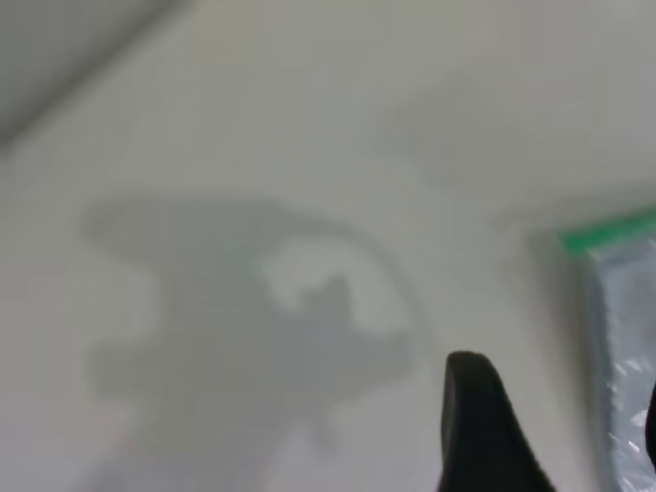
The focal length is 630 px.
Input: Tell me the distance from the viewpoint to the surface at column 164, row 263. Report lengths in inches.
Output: 13 inches
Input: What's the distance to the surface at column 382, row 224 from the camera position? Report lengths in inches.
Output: 13 inches
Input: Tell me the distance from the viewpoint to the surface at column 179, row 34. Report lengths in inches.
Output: 13 inches
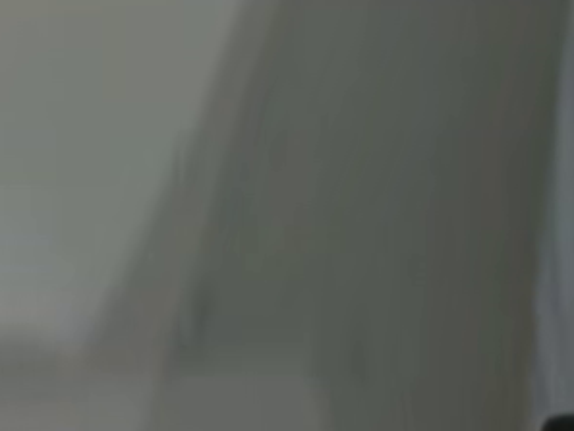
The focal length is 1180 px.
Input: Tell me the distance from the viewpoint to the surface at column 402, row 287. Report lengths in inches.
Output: 9 inches
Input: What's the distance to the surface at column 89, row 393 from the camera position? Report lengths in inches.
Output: 8 inches
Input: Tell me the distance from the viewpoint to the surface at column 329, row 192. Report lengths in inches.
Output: 9 inches
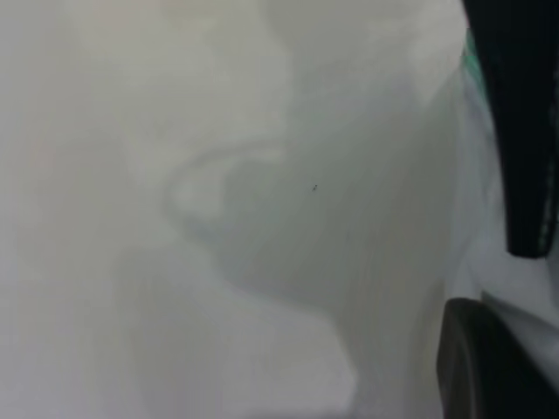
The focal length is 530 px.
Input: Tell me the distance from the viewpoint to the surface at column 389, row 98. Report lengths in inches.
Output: 12 inches
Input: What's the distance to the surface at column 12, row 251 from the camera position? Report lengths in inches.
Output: 11 inches
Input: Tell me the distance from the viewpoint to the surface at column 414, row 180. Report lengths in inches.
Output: 11 inches
